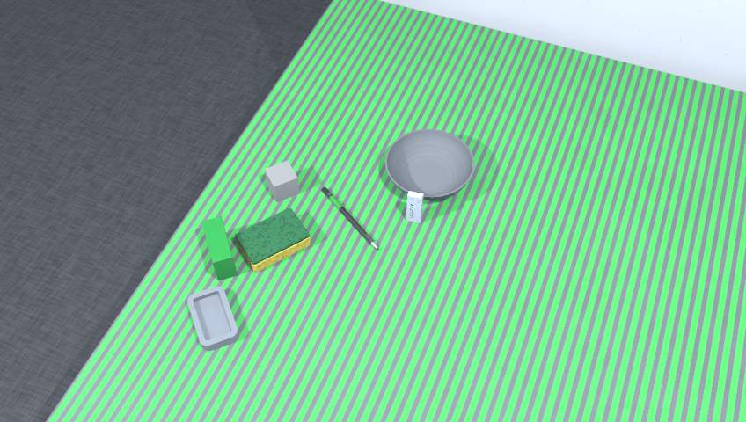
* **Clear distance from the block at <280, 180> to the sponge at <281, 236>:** 37 millimetres
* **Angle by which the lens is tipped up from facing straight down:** 37°
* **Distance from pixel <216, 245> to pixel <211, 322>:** 105 millimetres
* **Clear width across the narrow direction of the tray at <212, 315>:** 36 millimetres
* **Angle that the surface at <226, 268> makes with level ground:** 90°
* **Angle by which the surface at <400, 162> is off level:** 39°
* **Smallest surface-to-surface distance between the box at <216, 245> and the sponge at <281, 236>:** 11 millimetres
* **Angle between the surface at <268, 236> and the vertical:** 90°
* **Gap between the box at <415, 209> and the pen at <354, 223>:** 62 millimetres
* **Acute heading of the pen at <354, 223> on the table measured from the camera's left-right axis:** 54°
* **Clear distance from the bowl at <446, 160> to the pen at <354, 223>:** 79 millimetres
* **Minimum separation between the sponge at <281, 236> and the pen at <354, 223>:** 64 millimetres
